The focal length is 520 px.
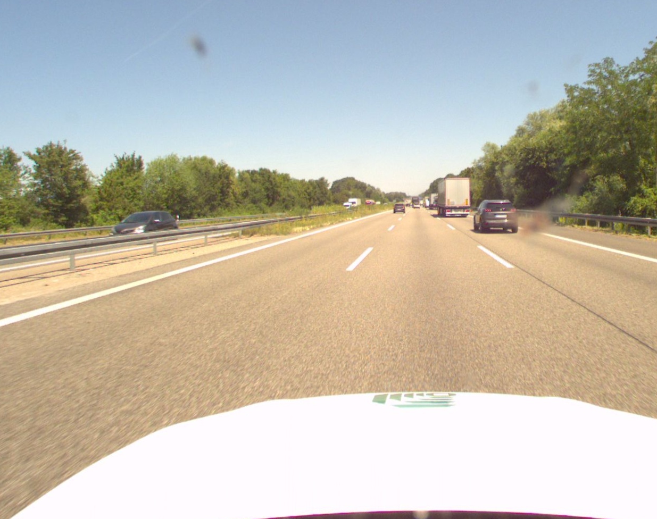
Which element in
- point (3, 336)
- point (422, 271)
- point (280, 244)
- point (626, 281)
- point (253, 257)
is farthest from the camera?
point (280, 244)

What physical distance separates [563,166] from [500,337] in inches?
1635

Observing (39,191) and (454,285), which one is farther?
(39,191)

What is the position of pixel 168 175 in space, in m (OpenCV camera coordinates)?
(-18.39, -10.04, 64.17)

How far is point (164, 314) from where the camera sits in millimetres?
7921

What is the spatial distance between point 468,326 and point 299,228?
24935mm

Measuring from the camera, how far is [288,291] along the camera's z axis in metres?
9.31

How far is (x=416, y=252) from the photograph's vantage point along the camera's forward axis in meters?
15.5

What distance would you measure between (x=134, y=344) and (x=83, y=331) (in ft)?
3.77

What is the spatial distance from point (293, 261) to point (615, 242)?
37.1 feet

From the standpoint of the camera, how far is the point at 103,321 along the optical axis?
7573 millimetres

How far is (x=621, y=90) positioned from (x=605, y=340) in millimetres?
27928

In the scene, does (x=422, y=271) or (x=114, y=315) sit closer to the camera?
(x=114, y=315)

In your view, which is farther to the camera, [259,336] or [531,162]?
[531,162]

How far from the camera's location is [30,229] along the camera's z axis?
137 feet

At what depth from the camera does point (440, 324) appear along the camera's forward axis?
630cm

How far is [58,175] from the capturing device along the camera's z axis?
4606 centimetres

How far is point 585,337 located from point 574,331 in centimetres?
36

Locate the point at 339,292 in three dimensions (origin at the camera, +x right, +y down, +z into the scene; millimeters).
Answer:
(249, 535, 9110)

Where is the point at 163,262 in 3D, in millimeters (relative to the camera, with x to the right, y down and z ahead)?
(-4312, 3, 14985)

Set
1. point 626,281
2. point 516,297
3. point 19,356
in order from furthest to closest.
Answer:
1. point 626,281
2. point 516,297
3. point 19,356

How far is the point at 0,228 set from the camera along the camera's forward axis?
41589 millimetres

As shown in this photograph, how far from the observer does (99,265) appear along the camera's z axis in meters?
15.0
